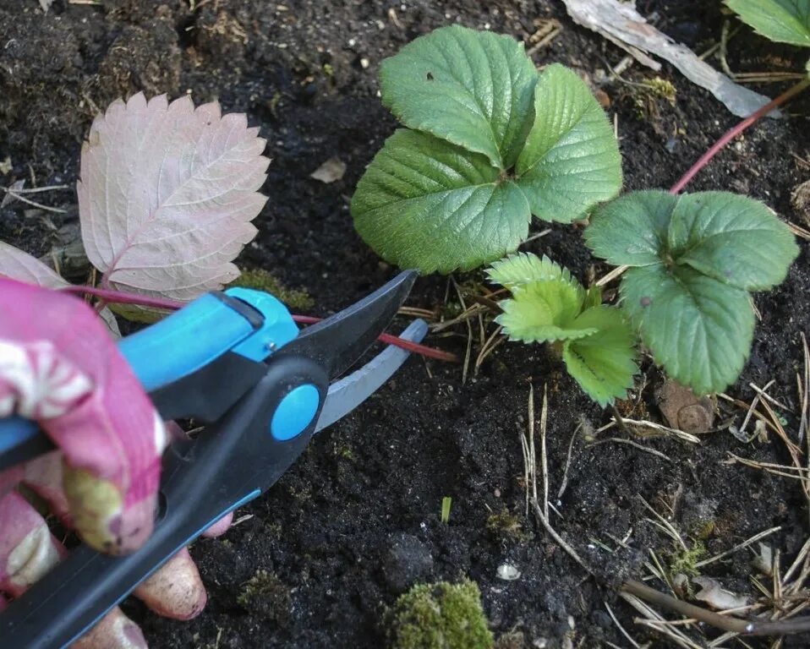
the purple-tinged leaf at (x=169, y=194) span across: 6.5 centimetres
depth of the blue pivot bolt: 36.9 centimetres
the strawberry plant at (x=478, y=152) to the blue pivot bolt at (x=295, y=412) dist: 12.5 centimetres
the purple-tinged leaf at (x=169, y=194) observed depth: 43.2 centimetres
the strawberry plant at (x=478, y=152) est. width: 9.7 centimetres
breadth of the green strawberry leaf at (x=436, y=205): 4.7 centimetres
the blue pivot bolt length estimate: 2.0 centimetres
